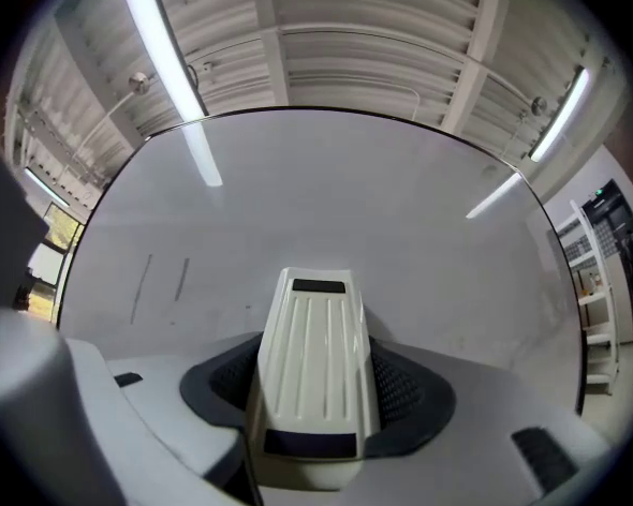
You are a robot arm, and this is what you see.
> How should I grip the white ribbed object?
Close the jaws gently on its two long sides and keep it level as you lift.
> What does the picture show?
A fisheye view of a white ribbed object between dark gripper fingers, in front of a glossy pale surface in a room with a white beamed ceiling and long strip lights.
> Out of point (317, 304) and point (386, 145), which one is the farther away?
point (386, 145)
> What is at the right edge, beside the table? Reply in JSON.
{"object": "white shelf rack"}
